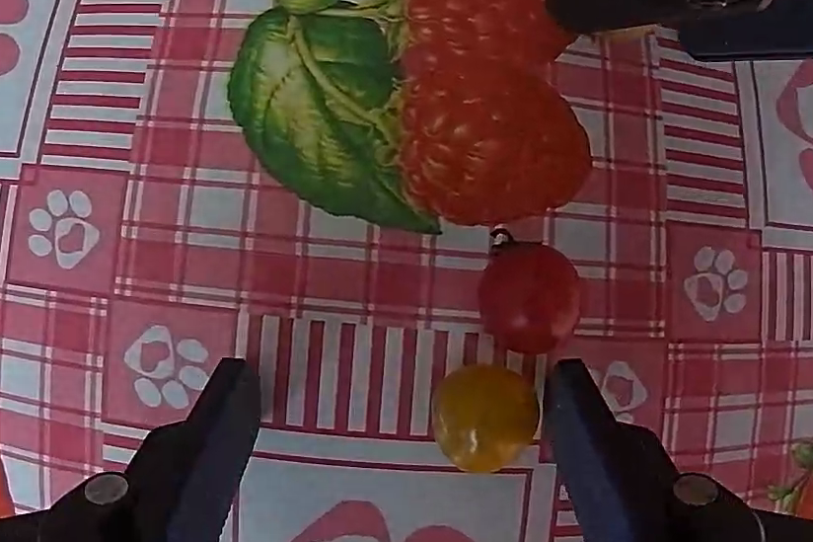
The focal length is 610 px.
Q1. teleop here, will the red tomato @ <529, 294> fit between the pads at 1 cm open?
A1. no

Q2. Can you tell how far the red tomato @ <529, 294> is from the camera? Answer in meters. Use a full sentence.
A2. The depth of the red tomato @ <529, 294> is 0.116 m.

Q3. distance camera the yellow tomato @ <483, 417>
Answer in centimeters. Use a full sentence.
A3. The yellow tomato @ <483, 417> appears at a camera distance of 11.1 cm.

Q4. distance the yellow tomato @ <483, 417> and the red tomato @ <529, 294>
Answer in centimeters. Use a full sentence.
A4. The actual distance between the yellow tomato @ <483, 417> and the red tomato @ <529, 294> is close to 2.5 cm.

